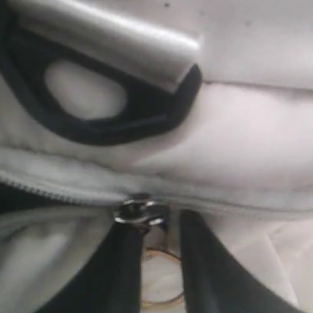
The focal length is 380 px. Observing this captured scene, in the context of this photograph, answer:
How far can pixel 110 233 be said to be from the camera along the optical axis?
0.338ft

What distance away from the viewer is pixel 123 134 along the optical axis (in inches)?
3.57

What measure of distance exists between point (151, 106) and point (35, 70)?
0.028 meters

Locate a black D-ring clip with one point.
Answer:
(93, 98)

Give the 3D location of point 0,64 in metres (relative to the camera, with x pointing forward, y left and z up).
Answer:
(0.085, 0.035, 0.021)

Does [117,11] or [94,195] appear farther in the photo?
[94,195]

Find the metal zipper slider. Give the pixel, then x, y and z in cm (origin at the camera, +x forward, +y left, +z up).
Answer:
[136, 211], at (10.9, 0.6, -1.6)

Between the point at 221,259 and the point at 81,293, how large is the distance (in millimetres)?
32

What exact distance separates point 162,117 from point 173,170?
0.061 ft

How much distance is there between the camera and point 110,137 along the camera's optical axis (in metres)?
0.091

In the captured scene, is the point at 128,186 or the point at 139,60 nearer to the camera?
the point at 139,60

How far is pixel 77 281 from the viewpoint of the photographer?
0.266 feet

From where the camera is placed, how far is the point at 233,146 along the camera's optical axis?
0.098 meters

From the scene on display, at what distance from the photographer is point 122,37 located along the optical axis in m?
0.082

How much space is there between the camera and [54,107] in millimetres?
90

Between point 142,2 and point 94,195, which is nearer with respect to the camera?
point 142,2

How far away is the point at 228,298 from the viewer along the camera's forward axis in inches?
2.85

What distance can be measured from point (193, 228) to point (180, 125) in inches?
1.16

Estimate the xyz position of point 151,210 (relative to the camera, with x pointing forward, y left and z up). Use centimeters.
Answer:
(11.0, 0.1, -1.6)
